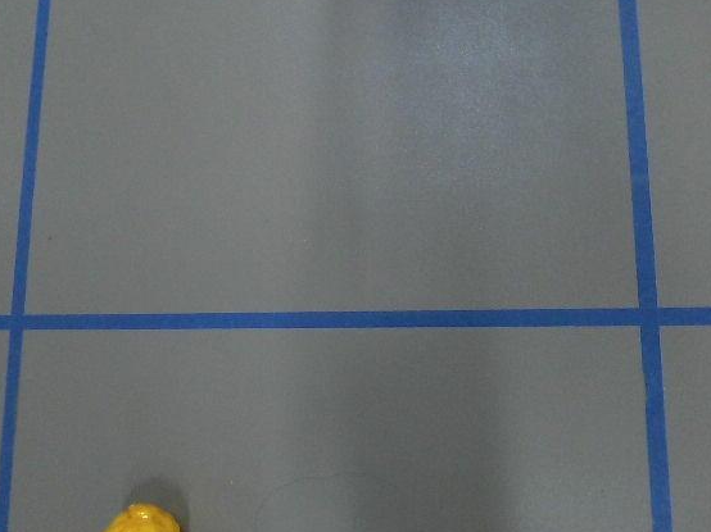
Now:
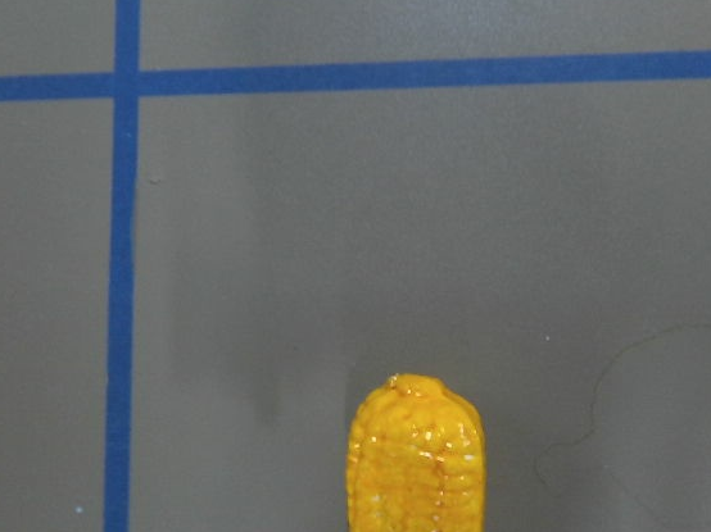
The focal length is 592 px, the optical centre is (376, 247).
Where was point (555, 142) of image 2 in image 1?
[238, 378]
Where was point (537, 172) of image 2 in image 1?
[228, 394]
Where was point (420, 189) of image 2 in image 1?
[168, 401]
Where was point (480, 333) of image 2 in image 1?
[196, 485]
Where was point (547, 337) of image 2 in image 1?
[230, 488]
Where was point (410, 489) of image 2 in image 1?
out of view
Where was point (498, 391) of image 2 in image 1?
[204, 518]
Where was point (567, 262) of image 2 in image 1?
[243, 445]
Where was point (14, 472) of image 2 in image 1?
out of view
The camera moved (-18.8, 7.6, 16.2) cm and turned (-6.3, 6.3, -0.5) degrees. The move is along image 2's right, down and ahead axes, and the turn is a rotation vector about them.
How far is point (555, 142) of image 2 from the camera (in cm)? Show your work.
Match in image 1: (238, 378)
Lens distortion: small
Corrected for the turn = (238, 378) rotated by (6.3, -6.3, 0.5) degrees = (170, 313)
Parallax in x = 170 - 555 = -385 px
Pixels from centre = 170 - 376 = -206 px
Depth = (focal length · move right - pixels from centre · move ahead) / parallax = (592 · (-18.8) - (-206) · 16.2) / (-385) = (-11129.6 - (-3337.2)) / (-385) = -7792.4 / (-385) = 20.2 cm
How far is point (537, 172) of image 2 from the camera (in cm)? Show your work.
Match in image 1: (228, 394)
Lens distortion: small
Corrected for the turn = (228, 394) rotated by (6.3, -6.3, 0.5) degrees = (159, 329)
Parallax in x = 159 - 537 = -378 px
Pixels from centre = 159 - 376 = -217 px
Depth = (focal length · move right - pixels from centre · move ahead) / parallax = (592 · (-18.8) - (-217) · 16.2) / (-378) = (-11129.6 - (-3515.4)) / (-378) = -7614.2 / (-378) = 20.1 cm
